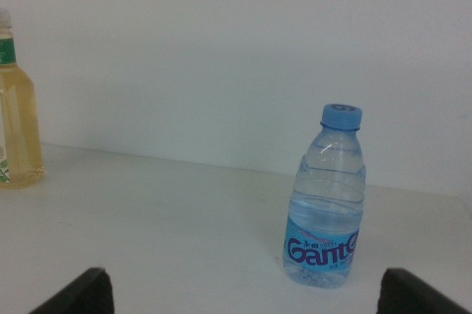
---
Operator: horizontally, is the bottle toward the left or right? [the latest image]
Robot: right
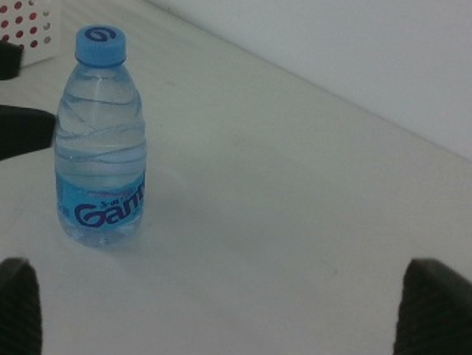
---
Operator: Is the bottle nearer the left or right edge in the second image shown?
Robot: left
